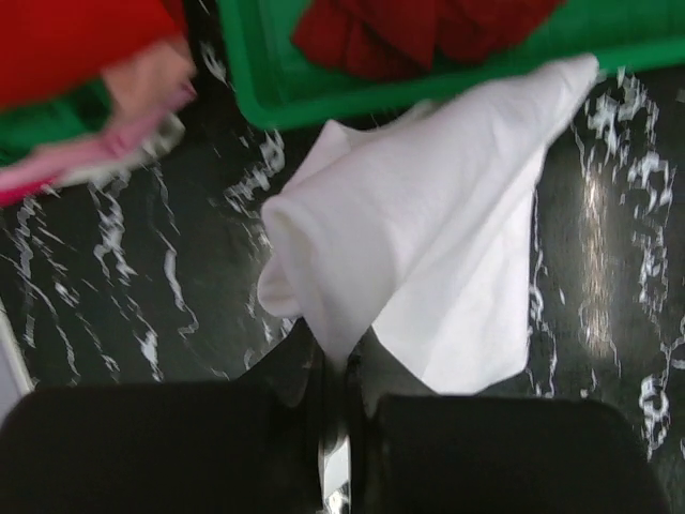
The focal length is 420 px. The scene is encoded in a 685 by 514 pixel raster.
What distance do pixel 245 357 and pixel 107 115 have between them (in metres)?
0.209

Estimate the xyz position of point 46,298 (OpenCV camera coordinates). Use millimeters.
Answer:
(-244, 31, 338)

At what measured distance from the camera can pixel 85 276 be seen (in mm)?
334

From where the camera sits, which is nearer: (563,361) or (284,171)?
(284,171)

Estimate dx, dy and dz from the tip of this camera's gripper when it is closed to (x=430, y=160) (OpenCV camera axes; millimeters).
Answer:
(36, -59, 14)

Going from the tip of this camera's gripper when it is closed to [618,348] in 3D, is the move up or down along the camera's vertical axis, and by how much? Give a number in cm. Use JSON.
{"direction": "down", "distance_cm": 5.5}

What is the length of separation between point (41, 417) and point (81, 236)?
0.346 m

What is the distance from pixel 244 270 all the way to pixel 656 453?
0.320 m

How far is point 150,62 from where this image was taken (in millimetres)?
221

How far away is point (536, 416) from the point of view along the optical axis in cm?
3.3

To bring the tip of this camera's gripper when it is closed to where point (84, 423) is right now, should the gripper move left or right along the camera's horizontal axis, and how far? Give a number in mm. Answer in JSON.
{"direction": "left", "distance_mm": 19}

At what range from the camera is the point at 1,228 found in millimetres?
324

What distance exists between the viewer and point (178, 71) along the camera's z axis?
23.5 cm

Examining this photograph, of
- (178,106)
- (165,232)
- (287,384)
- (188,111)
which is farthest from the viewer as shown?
(165,232)

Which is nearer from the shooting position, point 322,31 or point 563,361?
point 322,31

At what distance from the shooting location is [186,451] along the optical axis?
38mm

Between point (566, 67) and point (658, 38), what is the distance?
0.539 feet

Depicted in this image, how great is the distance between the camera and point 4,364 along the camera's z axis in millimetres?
353

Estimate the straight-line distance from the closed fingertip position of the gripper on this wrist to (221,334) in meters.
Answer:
0.226

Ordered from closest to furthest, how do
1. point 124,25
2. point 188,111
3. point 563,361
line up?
point 124,25
point 188,111
point 563,361

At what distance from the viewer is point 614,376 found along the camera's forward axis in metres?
0.359

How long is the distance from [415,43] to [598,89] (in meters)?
0.147

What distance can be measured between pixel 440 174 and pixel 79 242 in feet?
0.971

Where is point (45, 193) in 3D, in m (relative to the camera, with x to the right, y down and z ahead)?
(-0.230, -0.052, 0.317)

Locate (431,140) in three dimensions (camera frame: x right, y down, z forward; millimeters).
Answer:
(35, -48, 166)

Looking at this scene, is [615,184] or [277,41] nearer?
[277,41]

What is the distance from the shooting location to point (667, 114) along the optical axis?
30.5 cm
